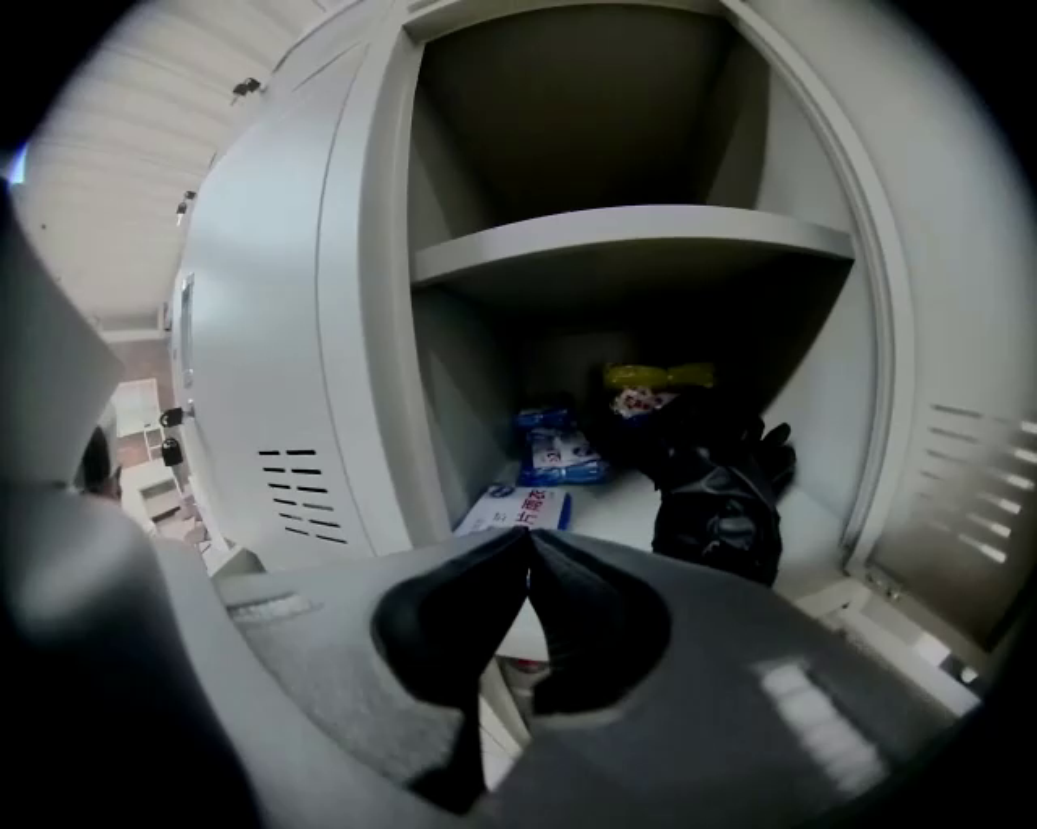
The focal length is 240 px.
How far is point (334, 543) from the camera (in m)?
0.116
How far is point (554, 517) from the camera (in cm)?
18.1
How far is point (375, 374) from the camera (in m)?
0.093
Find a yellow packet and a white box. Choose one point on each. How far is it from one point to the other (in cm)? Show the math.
Yellow packet: at (657, 381), depth ≈ 32.1 cm
White box: at (520, 510), depth ≈ 19.2 cm
Offset in the image plane ≈ 22.8 cm
Depth offset = 32.1 - 19.2 = 12.9 cm
Distance = √(offset in the image plane² + depth offset²) = √(22.8² + 12.9²) = 26.2 cm
